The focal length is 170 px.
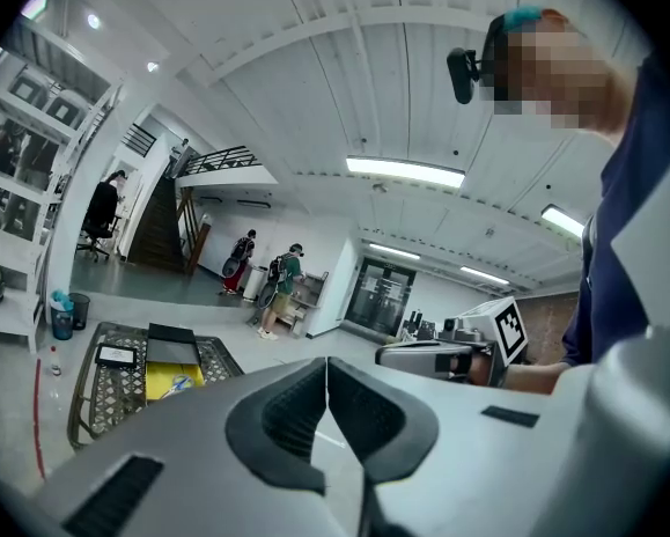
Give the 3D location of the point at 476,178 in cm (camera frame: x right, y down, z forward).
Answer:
(170.5, -108.5, 166.7)

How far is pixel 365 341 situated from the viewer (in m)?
4.835

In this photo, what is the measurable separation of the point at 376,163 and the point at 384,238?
9.584 ft

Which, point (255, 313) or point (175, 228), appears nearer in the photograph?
point (255, 313)

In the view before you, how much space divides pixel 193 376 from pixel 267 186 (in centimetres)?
360.5

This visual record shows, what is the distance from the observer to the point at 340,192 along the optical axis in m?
3.100

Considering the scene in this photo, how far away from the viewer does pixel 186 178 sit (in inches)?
176.19

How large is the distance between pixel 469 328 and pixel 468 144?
208.3 centimetres

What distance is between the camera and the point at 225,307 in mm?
2513

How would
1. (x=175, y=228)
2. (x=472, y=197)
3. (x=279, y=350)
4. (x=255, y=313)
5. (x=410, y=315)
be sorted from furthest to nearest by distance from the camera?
(x=410, y=315), (x=175, y=228), (x=255, y=313), (x=279, y=350), (x=472, y=197)

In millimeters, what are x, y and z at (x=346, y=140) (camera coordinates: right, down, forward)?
(156, -1587, 1899)

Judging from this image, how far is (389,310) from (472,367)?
19.199 feet

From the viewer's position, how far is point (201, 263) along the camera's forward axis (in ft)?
16.074

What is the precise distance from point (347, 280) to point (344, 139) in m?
3.550

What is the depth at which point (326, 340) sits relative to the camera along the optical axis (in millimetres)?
3812

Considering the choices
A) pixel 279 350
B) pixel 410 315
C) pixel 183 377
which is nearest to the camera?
pixel 183 377

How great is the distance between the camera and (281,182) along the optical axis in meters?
2.907

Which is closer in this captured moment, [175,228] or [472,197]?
[472,197]

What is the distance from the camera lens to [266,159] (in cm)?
232.3

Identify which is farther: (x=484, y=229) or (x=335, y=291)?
(x=335, y=291)

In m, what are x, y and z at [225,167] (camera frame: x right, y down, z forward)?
(-3.259, -3.078, 4.288)

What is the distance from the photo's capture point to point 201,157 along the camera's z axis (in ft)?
15.628

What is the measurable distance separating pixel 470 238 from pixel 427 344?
3804 millimetres
